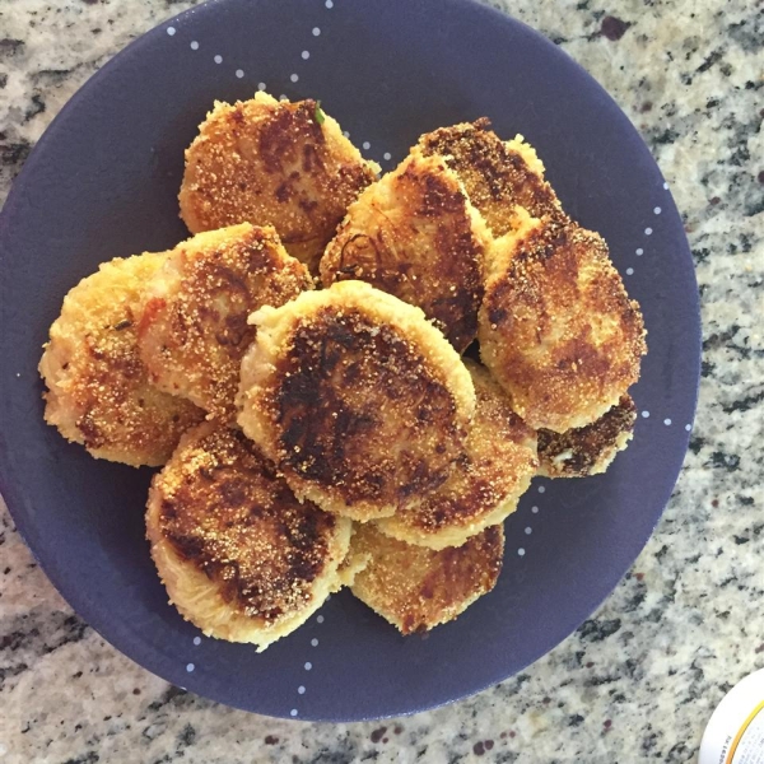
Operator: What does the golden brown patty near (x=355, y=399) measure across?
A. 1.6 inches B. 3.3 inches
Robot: B
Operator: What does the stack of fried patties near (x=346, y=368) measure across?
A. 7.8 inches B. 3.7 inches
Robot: A
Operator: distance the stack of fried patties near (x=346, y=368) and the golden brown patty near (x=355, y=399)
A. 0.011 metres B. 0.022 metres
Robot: A
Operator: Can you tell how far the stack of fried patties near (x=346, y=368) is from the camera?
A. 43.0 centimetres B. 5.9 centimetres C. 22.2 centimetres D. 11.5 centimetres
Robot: A
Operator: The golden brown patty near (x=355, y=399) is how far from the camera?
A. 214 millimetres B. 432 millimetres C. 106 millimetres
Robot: B
